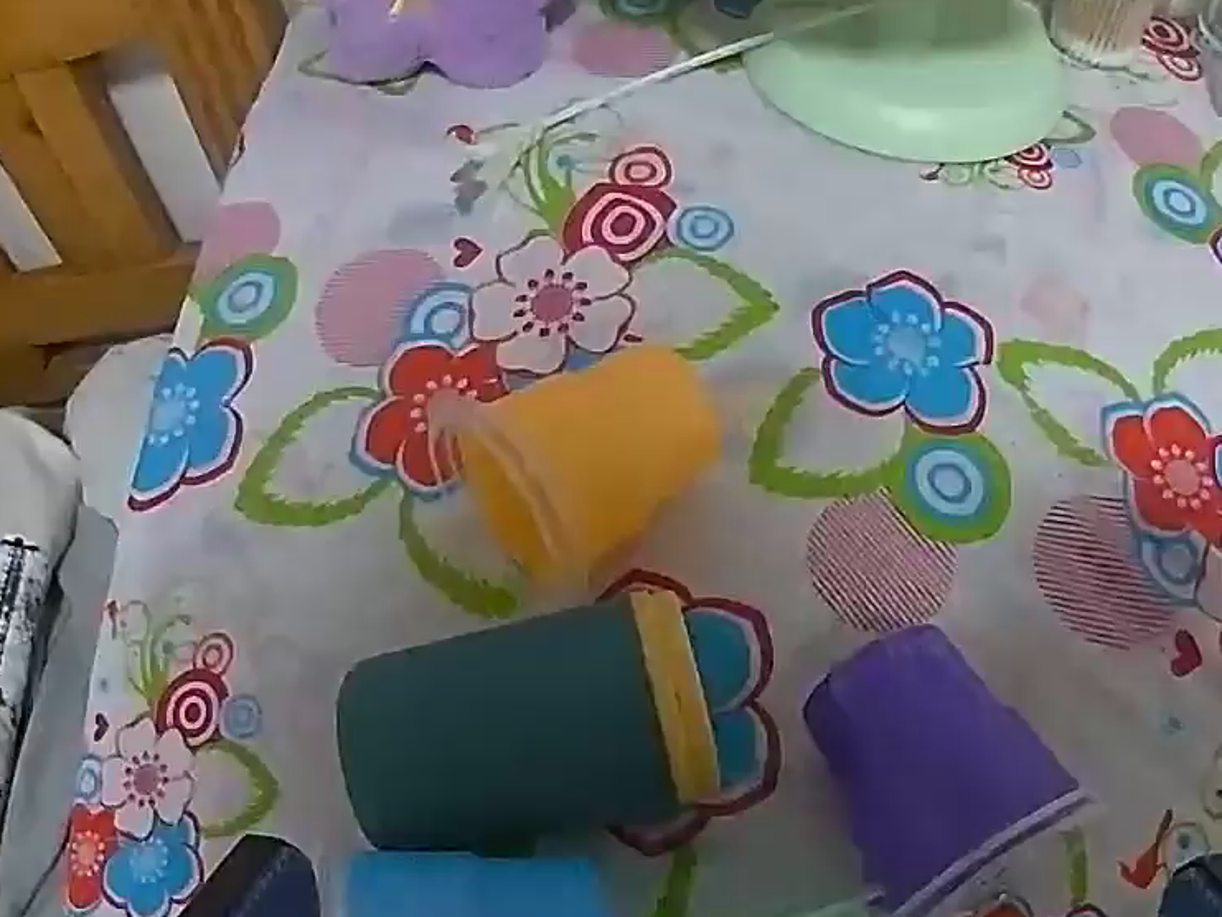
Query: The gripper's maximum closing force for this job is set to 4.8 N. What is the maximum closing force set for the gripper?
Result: The maximum closing force is set to 4.8 N.
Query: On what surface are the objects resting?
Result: A table with a floral covering.
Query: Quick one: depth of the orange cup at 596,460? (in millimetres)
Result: roughly 324 mm
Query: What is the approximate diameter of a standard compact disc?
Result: A standard compact disc is about 12 centimetres in diameter.
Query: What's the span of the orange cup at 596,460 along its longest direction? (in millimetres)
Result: roughly 94 mm
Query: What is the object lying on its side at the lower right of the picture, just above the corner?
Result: It is a purple cup.
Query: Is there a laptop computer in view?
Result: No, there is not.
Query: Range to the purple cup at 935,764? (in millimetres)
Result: roughly 278 mm
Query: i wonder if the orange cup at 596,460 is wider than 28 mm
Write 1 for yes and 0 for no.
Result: 1
